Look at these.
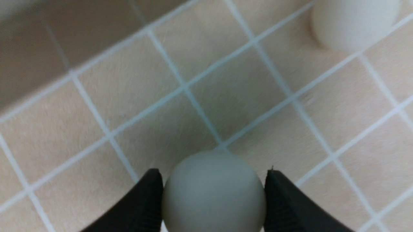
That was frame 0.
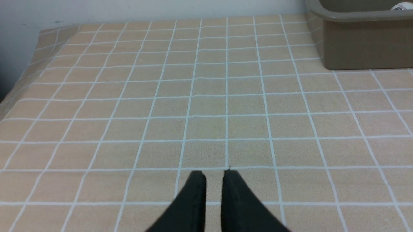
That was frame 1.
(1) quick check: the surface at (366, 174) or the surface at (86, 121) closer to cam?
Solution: the surface at (366, 174)
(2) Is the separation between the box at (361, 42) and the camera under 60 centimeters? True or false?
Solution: true
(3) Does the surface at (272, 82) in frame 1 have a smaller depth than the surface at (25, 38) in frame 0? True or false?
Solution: false
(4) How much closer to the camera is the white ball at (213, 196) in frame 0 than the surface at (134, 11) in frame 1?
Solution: 46.7 centimeters
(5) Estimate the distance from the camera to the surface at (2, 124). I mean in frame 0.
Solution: 15.3 centimeters
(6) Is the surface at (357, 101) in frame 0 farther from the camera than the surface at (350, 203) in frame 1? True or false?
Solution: false
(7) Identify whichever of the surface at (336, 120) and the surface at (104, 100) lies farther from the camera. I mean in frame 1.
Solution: the surface at (104, 100)
